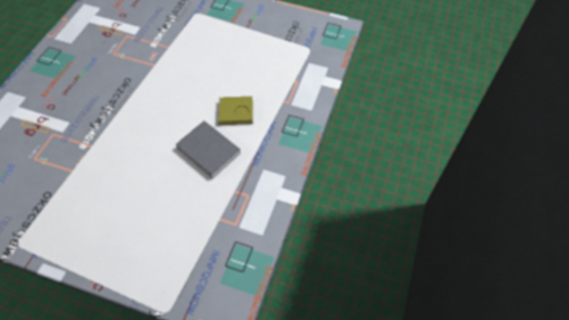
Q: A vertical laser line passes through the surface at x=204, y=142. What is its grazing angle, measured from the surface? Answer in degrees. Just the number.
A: 90
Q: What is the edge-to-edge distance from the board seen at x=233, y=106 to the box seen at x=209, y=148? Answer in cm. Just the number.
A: 1.7
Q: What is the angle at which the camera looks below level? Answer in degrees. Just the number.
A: 60
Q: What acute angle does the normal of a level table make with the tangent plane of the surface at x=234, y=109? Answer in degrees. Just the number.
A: 84
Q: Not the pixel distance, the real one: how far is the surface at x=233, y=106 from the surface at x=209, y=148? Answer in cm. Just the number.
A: 10.7
